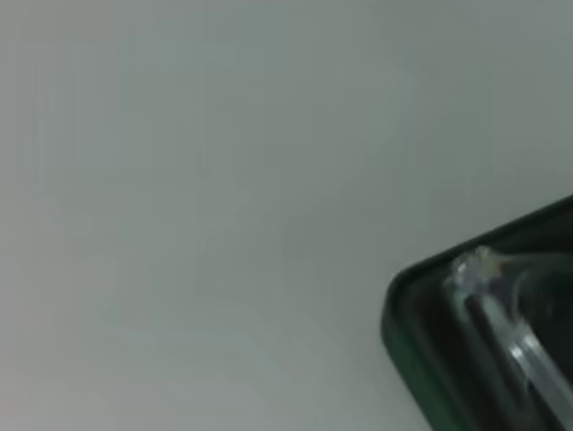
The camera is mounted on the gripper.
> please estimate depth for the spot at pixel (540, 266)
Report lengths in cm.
Relative to the camera, the spot at pixel (540, 266) sits at a depth of 22.4 centimeters.
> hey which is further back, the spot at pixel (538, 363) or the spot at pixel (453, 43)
From the camera's viewpoint, the farther of the spot at pixel (538, 363) and the spot at pixel (453, 43) is the spot at pixel (453, 43).
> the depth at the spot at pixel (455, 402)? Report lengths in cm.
The z-distance from the camera to the spot at pixel (455, 402) is 21.4 centimeters.
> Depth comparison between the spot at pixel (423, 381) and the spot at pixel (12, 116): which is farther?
Of the spot at pixel (423, 381) and the spot at pixel (12, 116), the more distant from the viewpoint is the spot at pixel (12, 116).
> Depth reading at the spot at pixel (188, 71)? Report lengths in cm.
The spot at pixel (188, 71) appears at a camera distance of 26.8 centimeters.
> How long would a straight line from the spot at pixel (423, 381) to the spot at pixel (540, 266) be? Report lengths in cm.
The segment joining the spot at pixel (423, 381) and the spot at pixel (540, 266) has a length of 3.2 centimeters.
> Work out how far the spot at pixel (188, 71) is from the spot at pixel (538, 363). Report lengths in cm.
Between the spot at pixel (188, 71) and the spot at pixel (538, 363), the distance is 10.5 centimeters.
